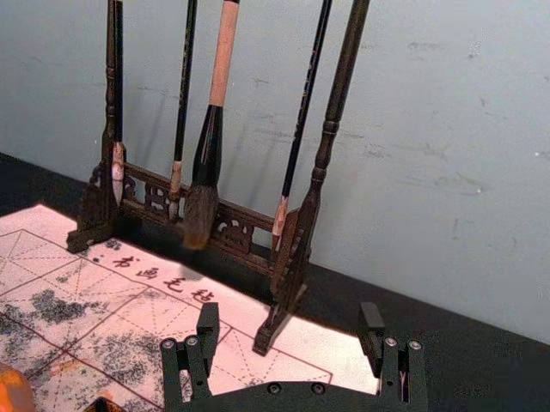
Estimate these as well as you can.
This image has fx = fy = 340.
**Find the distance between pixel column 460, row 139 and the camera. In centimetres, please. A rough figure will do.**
Around 36 centimetres.

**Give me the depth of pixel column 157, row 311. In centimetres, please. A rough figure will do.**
Roughly 33 centimetres from the viewpoint.

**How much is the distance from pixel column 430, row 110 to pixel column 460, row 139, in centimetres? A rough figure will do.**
I get 4 centimetres.

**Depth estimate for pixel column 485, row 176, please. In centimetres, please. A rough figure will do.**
Close to 36 centimetres.

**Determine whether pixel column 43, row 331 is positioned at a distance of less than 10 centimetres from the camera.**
No.

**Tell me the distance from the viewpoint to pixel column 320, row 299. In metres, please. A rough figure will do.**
Roughly 0.39 metres from the viewpoint.

